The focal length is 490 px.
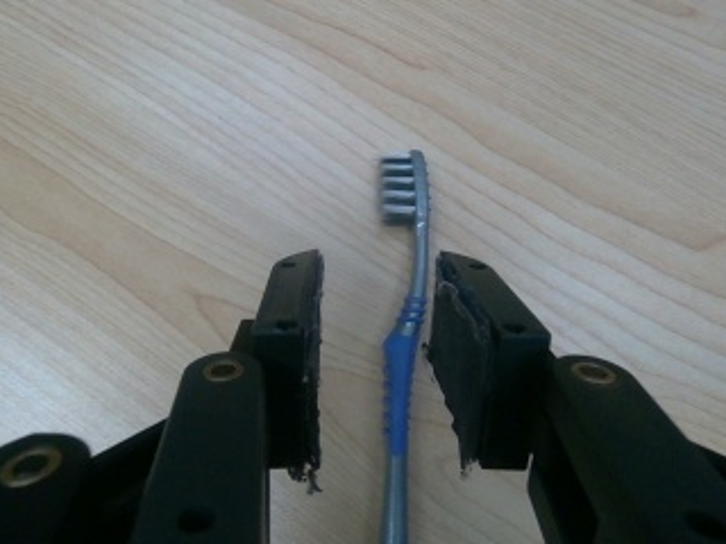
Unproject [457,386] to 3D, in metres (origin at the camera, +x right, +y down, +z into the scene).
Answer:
(0.017, 0.021, 0.090)

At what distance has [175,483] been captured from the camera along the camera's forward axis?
0.050 m

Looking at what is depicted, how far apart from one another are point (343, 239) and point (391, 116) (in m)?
0.056

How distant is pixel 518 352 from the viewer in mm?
75

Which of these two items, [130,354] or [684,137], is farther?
[684,137]

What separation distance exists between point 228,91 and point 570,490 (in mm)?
180

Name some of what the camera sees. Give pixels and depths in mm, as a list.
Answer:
- toothbrush [402,375]: 156 mm

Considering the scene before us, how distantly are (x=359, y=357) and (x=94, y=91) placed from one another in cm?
14.5

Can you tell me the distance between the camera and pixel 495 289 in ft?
0.290

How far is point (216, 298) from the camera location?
166 millimetres

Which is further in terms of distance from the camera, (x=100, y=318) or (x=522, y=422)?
(x=100, y=318)

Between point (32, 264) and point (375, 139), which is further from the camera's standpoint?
point (375, 139)

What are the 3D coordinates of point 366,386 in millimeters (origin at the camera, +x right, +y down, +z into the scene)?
(1, 38, 163)

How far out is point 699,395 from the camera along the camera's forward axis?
0.577 ft

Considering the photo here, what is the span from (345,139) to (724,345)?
0.509ft

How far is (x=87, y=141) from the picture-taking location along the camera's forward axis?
17.8cm

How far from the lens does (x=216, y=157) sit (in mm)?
182

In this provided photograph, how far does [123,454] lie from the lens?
6.2 cm
